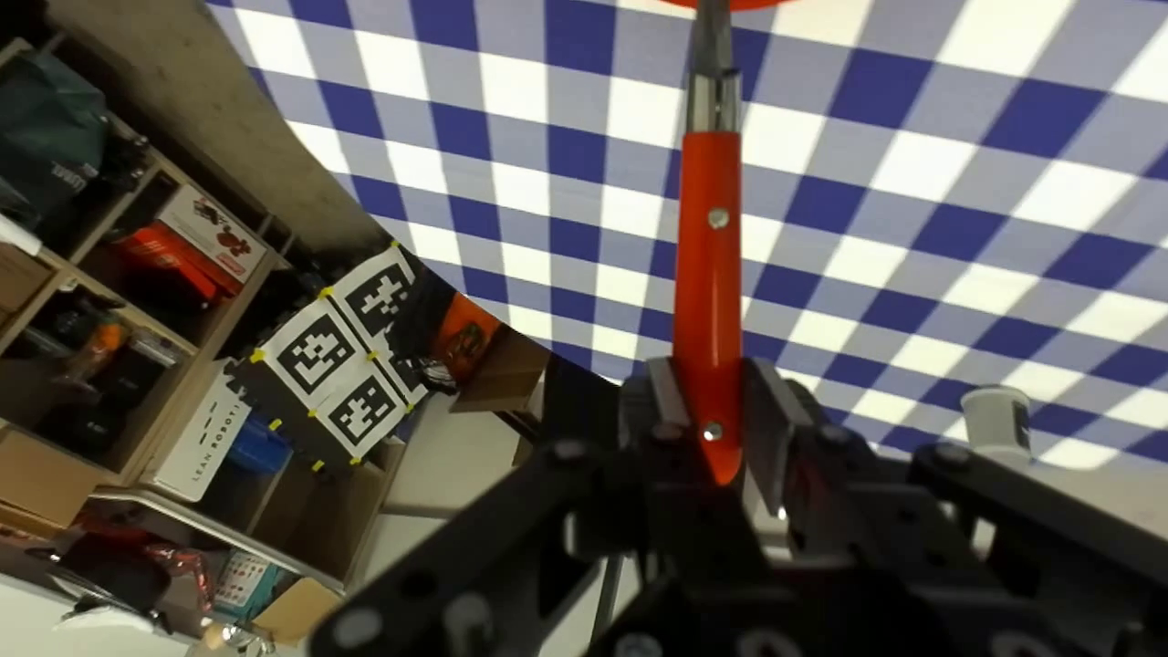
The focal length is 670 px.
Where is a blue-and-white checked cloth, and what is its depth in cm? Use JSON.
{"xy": [954, 126], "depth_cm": 35.9}
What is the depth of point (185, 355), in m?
1.83
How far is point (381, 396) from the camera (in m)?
2.05
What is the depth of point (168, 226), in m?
1.80
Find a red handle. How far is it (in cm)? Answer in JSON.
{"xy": [707, 304], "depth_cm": 15.2}
